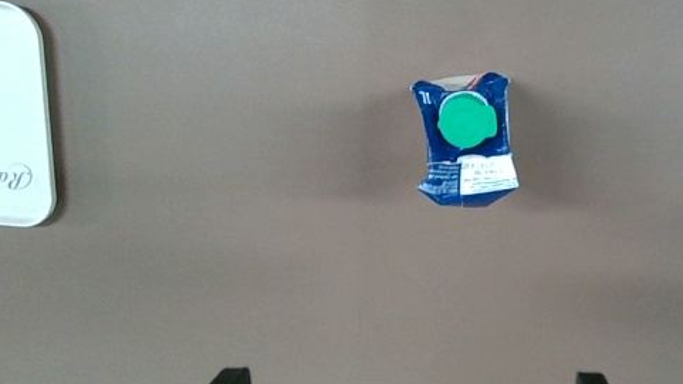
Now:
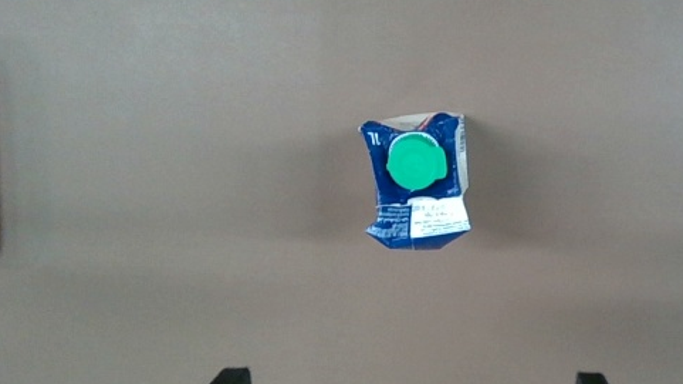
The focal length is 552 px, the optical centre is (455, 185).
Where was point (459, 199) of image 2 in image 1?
[508, 157]
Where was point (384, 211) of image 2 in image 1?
[435, 168]
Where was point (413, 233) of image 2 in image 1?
[463, 190]
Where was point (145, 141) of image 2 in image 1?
[197, 103]
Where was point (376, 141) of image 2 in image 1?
[428, 100]
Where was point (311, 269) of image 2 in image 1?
[356, 228]
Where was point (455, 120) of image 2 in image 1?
[504, 79]
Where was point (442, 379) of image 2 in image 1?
[481, 336]
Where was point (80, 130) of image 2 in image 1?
[135, 92]
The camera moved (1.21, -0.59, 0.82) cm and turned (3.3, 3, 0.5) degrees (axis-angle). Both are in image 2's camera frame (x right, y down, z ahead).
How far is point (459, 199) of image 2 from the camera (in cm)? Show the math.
Match in image 1: (508, 157)
Lens distortion: small
Corrected for the turn = (508, 157) rotated by (-3.3, -3, -0.5) degrees = (479, 189)
Disparity in x = 479 - 459 = 20 px
Pixels from centre = 479 - 455 = 24 px
Depth = (focal length · move right - pixels from centre · move ahead) / disparity = (552 · 1.21 - 24 · 0.82) / 20 = (667.92 - 19.68) / 20 = 648.24 / 20 = 32.4 cm
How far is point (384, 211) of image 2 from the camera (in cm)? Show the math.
Match in image 1: (435, 168)
Lens distortion: small
Corrected for the turn = (435, 168) rotated by (-3.3, -3, -0.5) degrees = (406, 200)
Disparity in x = 406 - 384 = 22 px
Pixels from centre = 406 - 455 = -49 px
Depth = (focal length · move right - pixels from centre · move ahead) / disparity = (552 · 1.21 - (-49) · 0.82) / 22 = (667.92 - (-40.18)) / 22 = 708.1 / 22 = 32.2 cm
